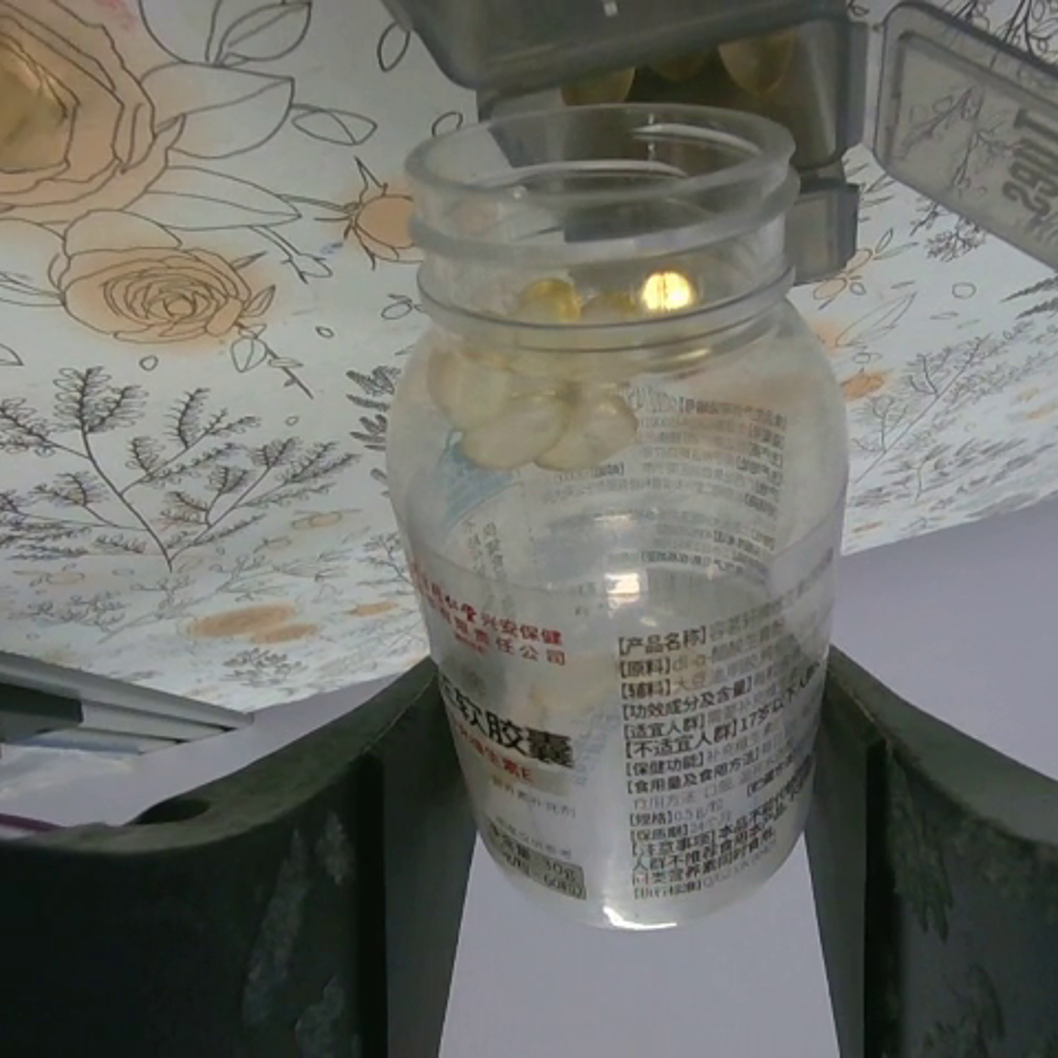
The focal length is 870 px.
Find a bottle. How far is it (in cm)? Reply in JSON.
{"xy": [618, 417], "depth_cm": 7.3}
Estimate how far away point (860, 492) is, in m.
0.431
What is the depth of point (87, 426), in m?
0.163
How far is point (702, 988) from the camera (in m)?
0.584
